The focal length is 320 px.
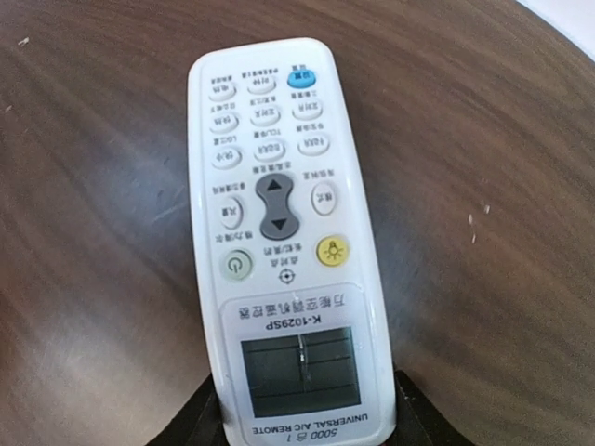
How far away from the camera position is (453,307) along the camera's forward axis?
10.2 cm

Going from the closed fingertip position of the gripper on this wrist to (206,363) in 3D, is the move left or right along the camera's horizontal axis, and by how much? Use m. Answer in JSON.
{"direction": "left", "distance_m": 0.035}

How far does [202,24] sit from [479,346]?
18.0 cm

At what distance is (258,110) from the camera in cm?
8.9

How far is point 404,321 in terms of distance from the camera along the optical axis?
10.1cm

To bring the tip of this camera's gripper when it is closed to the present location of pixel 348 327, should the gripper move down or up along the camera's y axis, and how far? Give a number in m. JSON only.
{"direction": "up", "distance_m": 0.027}

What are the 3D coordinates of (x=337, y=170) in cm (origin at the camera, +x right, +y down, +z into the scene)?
(1.0, -1.4, 8.6)

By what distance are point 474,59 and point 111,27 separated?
18.5 centimetres

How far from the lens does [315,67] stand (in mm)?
93

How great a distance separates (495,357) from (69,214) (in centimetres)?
18.2

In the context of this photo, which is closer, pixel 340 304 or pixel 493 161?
pixel 340 304

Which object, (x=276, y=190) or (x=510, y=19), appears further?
(x=510, y=19)

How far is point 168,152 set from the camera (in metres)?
0.112

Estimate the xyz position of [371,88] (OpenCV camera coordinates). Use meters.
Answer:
(0.027, -0.052, 0.116)

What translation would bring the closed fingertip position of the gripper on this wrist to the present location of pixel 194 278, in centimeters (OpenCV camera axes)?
(-3.9, -3.5, 1.2)

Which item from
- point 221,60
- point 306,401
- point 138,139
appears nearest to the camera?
point 306,401

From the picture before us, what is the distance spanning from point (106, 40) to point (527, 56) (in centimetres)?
22.0

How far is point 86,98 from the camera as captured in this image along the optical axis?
117 mm

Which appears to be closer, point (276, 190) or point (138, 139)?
point (276, 190)

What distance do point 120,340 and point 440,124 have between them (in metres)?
0.149

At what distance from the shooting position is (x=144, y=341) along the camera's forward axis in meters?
0.100

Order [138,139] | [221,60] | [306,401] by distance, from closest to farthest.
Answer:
[306,401]
[221,60]
[138,139]

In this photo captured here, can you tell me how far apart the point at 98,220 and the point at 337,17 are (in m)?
0.135

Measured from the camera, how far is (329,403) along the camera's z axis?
0.072m

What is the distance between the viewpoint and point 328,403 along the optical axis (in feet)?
0.237

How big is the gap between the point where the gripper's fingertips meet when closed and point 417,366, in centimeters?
4.0

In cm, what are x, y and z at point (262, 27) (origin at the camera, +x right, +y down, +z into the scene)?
(-1.7, -8.6, 12.1)
